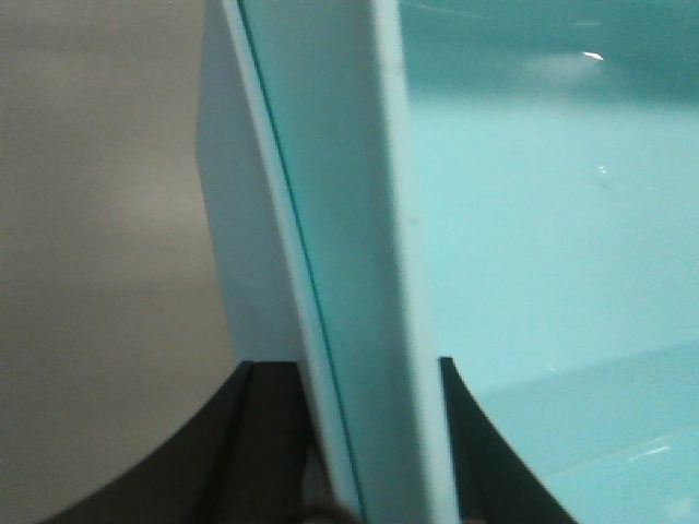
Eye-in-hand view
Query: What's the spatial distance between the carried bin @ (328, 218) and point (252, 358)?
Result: 3.8 inches
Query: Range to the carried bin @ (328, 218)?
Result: 3.7 inches
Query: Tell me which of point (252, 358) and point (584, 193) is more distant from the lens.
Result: point (584, 193)
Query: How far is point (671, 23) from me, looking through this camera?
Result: 9.3 inches
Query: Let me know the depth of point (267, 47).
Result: 4.2 inches
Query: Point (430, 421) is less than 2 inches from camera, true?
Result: no
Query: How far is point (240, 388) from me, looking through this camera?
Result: 3.8 inches
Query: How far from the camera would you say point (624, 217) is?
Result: 8.9 inches
